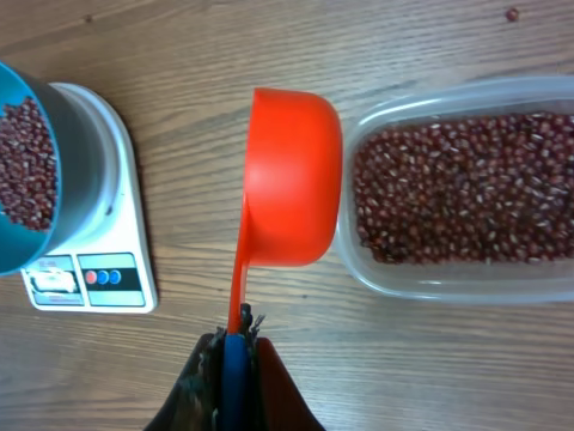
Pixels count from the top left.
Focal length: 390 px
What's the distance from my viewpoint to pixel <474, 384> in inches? 12.2 inches
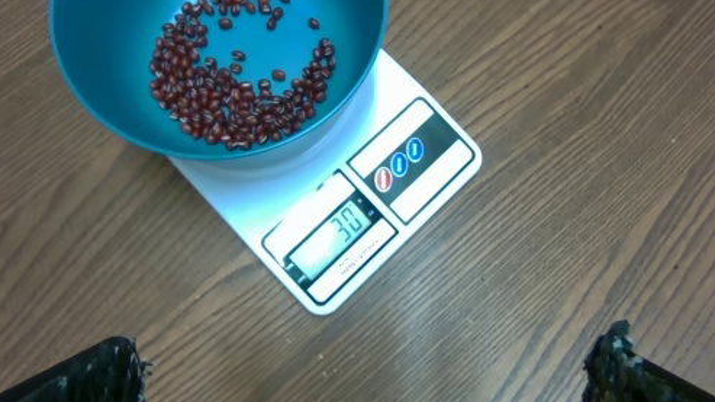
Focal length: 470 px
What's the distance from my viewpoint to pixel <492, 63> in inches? 13.4 inches
